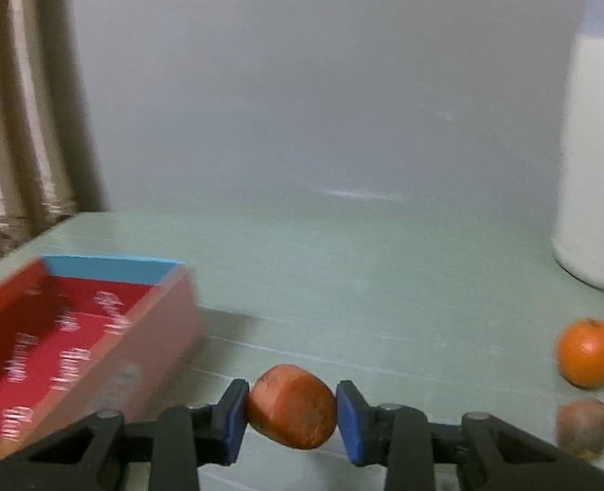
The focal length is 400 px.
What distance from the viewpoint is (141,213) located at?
0.58 meters

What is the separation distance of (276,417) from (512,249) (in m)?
0.33

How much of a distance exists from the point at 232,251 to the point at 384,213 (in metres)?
0.19

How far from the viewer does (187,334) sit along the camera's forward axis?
0.26 meters

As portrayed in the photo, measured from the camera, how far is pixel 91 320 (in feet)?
0.99

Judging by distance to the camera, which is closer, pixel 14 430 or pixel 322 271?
pixel 14 430

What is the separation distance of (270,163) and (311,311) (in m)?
0.28

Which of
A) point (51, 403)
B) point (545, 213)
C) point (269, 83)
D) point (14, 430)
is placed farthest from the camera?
point (269, 83)

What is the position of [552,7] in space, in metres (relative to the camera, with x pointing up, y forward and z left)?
(0.256, 0.304, -0.257)

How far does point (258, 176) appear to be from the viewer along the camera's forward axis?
1.759 ft

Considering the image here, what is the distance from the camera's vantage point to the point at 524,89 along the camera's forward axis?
13.96 inches

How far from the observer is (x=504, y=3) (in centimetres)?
32.6

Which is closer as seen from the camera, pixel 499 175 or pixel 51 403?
pixel 51 403

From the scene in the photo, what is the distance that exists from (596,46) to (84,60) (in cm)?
73.1

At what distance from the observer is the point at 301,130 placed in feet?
1.59

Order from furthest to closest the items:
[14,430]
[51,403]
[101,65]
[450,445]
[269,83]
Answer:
1. [101,65]
2. [269,83]
3. [14,430]
4. [51,403]
5. [450,445]

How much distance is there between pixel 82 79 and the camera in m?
0.60

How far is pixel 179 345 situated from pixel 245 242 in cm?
19.5

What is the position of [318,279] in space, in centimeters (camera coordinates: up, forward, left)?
(-2.9, 34.1, -1.4)

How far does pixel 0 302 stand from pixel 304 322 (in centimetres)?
25.1

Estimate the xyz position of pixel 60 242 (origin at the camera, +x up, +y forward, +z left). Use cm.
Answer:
(1.3, 51.3, 35.2)

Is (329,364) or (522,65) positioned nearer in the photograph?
(329,364)

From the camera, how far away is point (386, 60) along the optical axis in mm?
409
